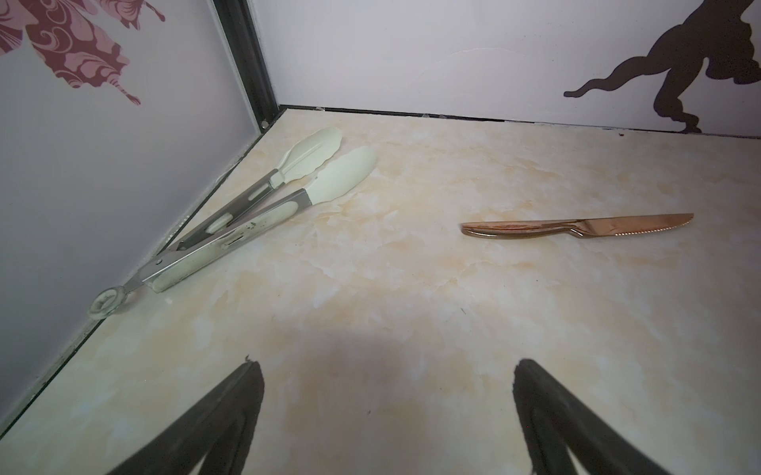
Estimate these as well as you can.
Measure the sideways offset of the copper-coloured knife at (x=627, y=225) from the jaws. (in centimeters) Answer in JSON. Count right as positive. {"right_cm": 22.4}
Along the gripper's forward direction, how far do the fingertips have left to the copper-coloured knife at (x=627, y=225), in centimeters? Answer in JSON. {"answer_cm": 15.3}
